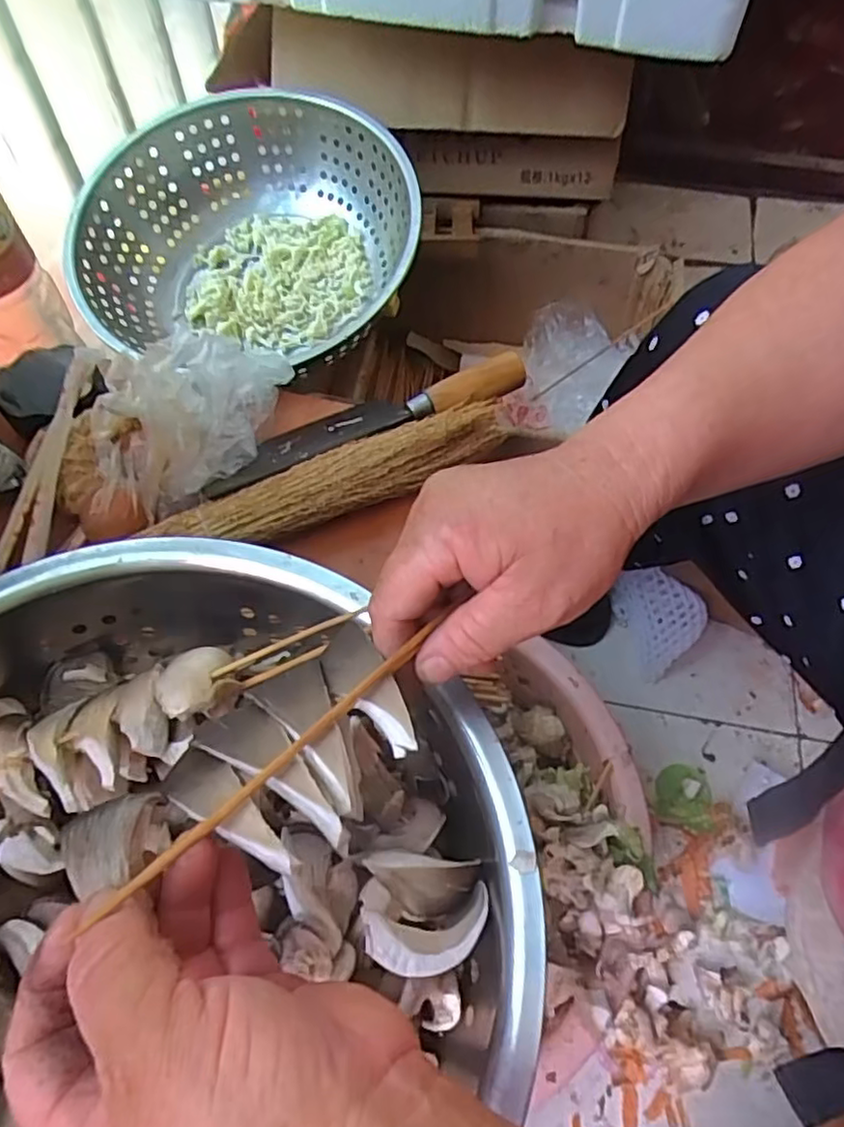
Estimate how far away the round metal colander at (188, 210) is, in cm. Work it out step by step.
Opposite edges: (65, 230), (421, 230)
Actual span across the view ≈ 35.7 cm
Apparent span = 421 − 65 = 356 px
Focal length ≈ 660 px
Distance = focal length × actual span ÷ apparent span = 660 × 35.7 ÷ 356 = 66.2 cm
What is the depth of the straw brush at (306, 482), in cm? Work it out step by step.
Opposite edges: (144, 536), (501, 412)
Actual span across the view ≈ 28.3 cm
Apparent span = √((501 − 144)² + (536 − 412)²) = 378 px
Distance = focal length × actual span ÷ apparent span = 660 × 28.3 ÷ 378 = 49.4 cm
